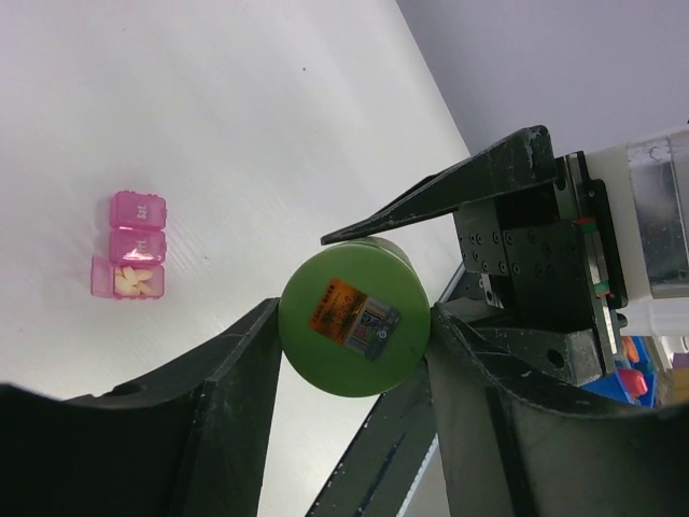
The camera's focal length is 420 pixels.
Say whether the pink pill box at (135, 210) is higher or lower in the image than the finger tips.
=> The pink pill box at (135, 210) is higher in the image.
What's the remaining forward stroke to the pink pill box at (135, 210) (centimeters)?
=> Roughly 16.2 cm.
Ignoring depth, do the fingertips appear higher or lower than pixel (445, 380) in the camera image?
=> In the camera image, the fingertips appear higher than pixel (445, 380).
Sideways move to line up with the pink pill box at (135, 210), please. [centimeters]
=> Looks like 17.5 cm to the left.
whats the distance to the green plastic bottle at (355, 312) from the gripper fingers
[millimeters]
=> I estimate 15 mm.
